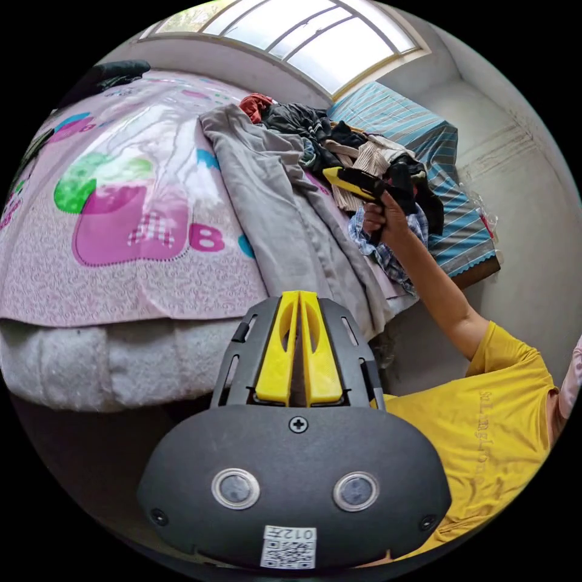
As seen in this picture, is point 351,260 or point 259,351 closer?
point 259,351

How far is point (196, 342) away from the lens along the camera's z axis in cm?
11.3

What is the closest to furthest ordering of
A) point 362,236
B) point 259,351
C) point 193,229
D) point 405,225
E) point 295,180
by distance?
point 259,351 → point 193,229 → point 405,225 → point 295,180 → point 362,236

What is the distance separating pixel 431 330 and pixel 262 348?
1414mm

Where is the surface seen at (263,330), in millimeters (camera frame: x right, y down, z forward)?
(-15, 18, 89)

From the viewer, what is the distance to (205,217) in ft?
0.548

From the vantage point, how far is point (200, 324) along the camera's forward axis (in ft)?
0.397

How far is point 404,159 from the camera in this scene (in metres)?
0.537

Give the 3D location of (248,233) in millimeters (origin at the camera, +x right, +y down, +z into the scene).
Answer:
(-48, -68, 179)

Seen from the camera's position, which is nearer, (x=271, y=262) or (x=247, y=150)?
(x=271, y=262)

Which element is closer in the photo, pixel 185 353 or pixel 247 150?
pixel 185 353

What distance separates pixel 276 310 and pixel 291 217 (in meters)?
0.155

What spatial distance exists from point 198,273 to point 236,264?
0.040 metres

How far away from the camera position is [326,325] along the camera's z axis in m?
0.094

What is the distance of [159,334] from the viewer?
9.8cm

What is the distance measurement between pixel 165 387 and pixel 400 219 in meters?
0.373

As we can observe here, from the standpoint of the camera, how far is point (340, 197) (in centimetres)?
46.8

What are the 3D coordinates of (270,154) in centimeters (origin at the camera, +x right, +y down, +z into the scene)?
(-4.2, -27.4, 26.4)

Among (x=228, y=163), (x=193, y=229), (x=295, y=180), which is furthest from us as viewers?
(x=295, y=180)

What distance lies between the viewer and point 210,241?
15.7cm

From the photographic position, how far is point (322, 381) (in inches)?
2.61

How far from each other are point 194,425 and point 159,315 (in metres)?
0.091

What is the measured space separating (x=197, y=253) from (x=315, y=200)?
271 millimetres
